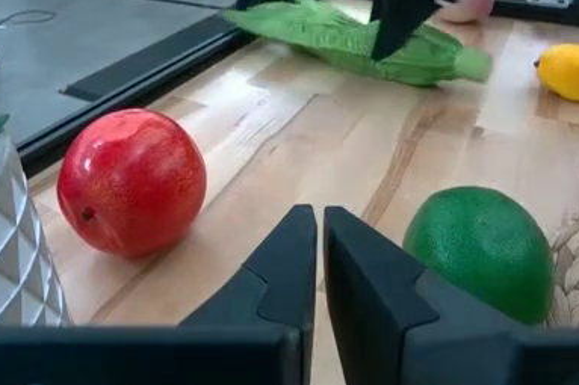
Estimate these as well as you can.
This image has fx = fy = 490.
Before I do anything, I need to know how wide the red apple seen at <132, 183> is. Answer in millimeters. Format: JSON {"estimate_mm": 78}
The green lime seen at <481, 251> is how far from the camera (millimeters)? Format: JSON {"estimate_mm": 199}
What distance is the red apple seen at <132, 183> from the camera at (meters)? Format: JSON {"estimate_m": 0.250}
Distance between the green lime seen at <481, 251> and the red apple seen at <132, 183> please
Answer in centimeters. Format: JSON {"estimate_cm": 16.7}
